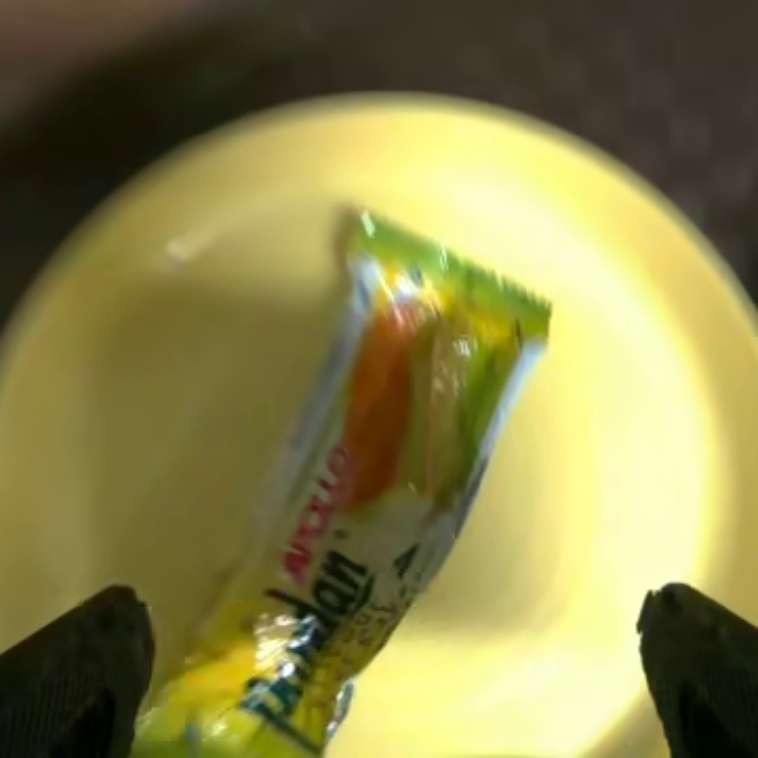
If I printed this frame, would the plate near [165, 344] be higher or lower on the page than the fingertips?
Higher
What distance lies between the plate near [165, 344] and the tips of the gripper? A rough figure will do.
Roughly 11 centimetres
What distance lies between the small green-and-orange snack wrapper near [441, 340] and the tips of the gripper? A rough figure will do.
Roughly 8 centimetres
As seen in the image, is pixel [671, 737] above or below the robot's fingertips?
Below
